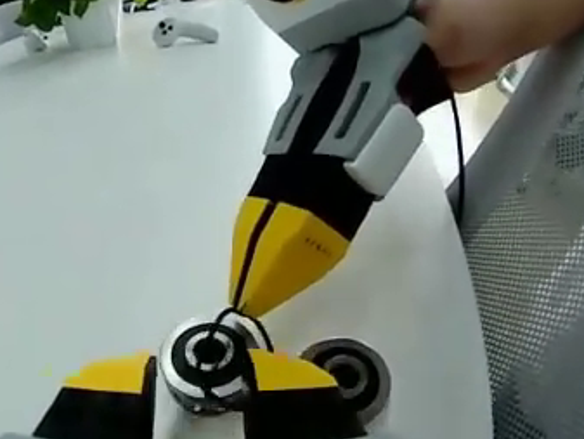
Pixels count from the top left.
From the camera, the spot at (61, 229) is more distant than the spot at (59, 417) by 0.145 m.
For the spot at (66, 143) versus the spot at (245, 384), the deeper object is the spot at (66, 143).
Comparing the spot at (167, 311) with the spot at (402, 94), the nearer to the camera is the spot at (402, 94).
